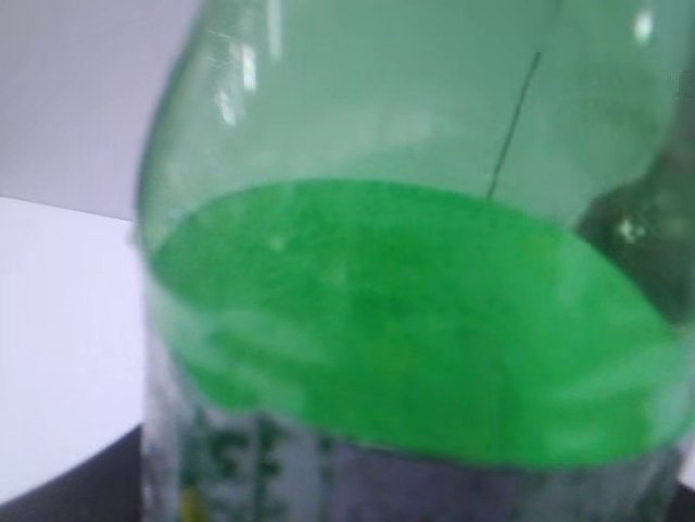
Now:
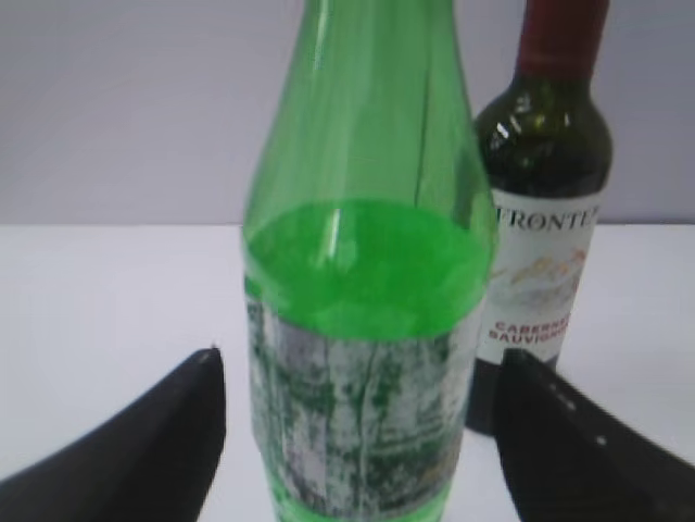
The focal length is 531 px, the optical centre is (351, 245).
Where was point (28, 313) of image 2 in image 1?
[7, 317]
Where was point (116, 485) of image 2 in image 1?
on the gripper
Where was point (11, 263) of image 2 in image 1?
[4, 253]
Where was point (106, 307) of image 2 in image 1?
[95, 325]
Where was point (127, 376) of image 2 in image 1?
[98, 418]
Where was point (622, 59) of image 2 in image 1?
out of view
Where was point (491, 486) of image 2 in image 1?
out of view
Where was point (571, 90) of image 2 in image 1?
out of view
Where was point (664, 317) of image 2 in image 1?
out of view
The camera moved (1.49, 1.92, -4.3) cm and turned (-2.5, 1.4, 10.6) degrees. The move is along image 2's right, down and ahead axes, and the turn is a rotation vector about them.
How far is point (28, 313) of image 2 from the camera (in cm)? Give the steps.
Match in image 1: (7, 317)
Lens distortion: small
With the camera's turn undone = (7, 317) rotated by (2.5, -1.4, -10.6) degrees = (8, 358)
Parallax in y = 358 − 313 = 45 px
Pixels from centre = 358 − 245 = 113 px
Depth = (focal length × move down − pixels from centre × move ahead) ÷ parallax = (531 × 1.92 − 113 × (-4.3)) ÷ 45 = (1019.52 − (-485.9)) ÷ 45 = 1505.42 ÷ 45 = 33.5 cm
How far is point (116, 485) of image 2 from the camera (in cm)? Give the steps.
Match in image 1: it moves with the camera, so can't triangulate
Depth by eye ≈ 6.8 cm
